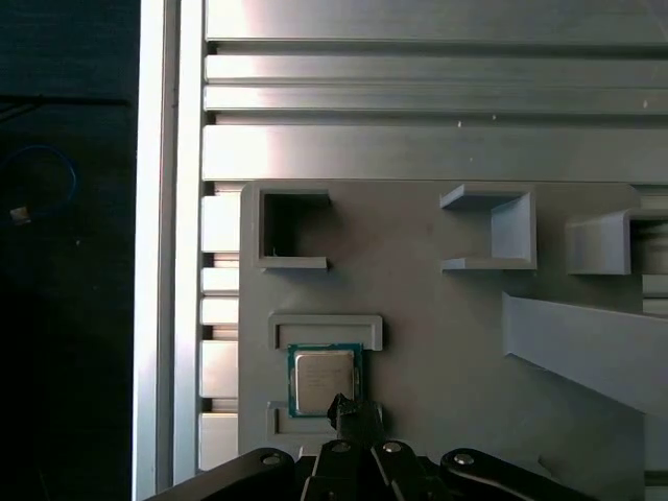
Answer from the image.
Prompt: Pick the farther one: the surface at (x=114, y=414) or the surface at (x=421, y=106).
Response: the surface at (x=114, y=414)

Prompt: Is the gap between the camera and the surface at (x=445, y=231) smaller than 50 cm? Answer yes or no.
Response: yes

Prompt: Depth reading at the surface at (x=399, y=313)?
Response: around 22.0 cm

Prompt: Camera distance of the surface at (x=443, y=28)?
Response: around 23.2 cm

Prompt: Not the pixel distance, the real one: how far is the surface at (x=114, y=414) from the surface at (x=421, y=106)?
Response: around 115.6 cm

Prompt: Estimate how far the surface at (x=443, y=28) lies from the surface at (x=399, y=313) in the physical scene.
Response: around 16.2 cm

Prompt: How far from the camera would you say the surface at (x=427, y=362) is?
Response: around 22.0 cm

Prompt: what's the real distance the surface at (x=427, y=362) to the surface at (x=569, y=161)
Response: around 13.8 cm

